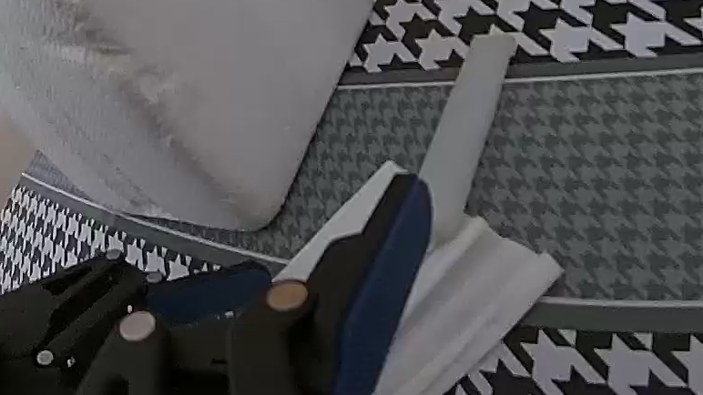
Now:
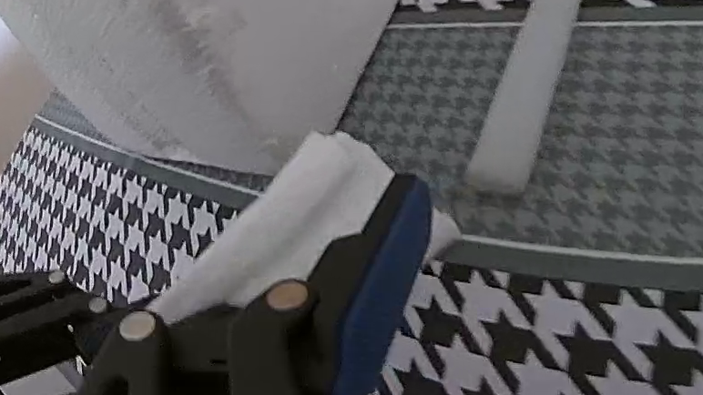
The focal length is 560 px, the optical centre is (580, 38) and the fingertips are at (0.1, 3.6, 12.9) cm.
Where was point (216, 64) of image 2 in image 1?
[175, 134]
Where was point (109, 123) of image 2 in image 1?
[90, 183]
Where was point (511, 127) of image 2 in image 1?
[443, 182]
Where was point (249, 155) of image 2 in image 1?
[214, 212]
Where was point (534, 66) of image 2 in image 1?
[465, 124]
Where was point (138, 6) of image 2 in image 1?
[105, 85]
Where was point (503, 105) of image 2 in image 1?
[434, 162]
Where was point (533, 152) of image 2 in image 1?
[462, 204]
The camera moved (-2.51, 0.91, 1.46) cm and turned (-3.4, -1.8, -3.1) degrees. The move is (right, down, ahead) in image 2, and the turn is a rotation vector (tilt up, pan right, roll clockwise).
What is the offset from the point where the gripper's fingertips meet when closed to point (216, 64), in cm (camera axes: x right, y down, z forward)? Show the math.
Match in image 1: (175, 134)
Lens distortion: too large to triangulate
Depth ≈ 16.1 cm
Right of the camera ≈ -12.4 cm
Down from the camera ≈ 0.9 cm
Offset = (right, down, depth) - fingertips = (-12.4, 0.9, 16.1) - (0.1, 3.6, 12.9) = (-12.5, -2.7, 3.2) cm
If I closed now, would that point be between the fingertips? no
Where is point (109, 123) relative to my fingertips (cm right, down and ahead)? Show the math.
Match in image 1: (90, 183)
Lens distortion: too large to triangulate
Depth ≈ 21.5 cm
Right of the camera ≈ -24.9 cm
Down from the camera ≈ 4.5 cm
Offset = (right, down, depth) - fingertips = (-24.9, 4.5, 21.5) - (0.1, 3.6, 12.9) = (-25.0, 0.9, 8.6) cm
If I closed now, would that point be between the fingertips? no
